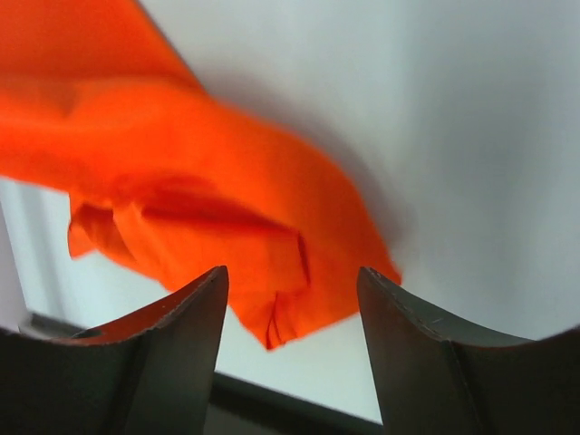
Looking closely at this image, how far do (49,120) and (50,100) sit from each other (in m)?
0.01

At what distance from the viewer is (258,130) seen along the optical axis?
0.19 m

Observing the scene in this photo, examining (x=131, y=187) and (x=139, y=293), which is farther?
(x=139, y=293)

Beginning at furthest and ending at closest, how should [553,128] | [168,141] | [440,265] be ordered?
[168,141] → [440,265] → [553,128]

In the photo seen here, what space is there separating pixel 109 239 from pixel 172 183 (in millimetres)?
106

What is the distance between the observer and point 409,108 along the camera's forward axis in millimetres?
154

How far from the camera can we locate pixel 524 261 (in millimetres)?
141

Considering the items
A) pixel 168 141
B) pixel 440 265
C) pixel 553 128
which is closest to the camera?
pixel 553 128

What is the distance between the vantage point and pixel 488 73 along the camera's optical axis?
13.3 centimetres

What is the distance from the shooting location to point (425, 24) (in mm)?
142

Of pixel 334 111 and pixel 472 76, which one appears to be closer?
pixel 472 76

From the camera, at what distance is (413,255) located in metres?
0.17

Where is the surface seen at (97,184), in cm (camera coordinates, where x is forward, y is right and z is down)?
(26.7, -14.9, -2.7)

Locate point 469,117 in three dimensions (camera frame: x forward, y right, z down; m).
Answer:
(0.140, 0.070, -0.041)

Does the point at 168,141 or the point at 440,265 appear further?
the point at 168,141

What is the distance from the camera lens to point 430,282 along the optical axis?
16.7 centimetres

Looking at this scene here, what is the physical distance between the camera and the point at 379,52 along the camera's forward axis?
15.6 centimetres

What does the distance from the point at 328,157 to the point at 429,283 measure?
80mm

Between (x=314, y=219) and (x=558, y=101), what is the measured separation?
0.11 metres

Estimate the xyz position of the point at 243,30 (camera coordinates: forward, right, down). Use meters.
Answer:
(0.201, -0.029, -0.108)

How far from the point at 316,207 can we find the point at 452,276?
7.2 cm

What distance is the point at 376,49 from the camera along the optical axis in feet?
0.51

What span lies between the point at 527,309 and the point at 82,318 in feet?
1.68
